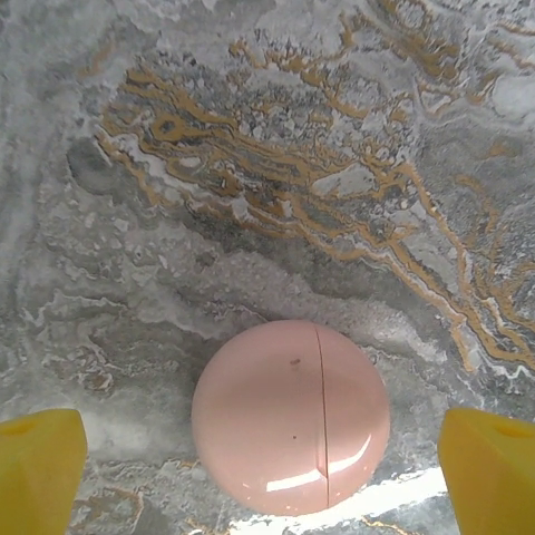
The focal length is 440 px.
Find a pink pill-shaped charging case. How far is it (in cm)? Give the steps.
Location: (290, 400)
Opposite edges: (192, 418), (389, 418)
Apparent size = 389 - 192 = 197 px
True size ~ 5.0 cm
Distance = focal length * true size / apparent size = 440 * 5.0 / 197 = 11.2 cm
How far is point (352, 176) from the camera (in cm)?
11.9
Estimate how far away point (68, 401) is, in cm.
12.4
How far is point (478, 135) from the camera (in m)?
0.119
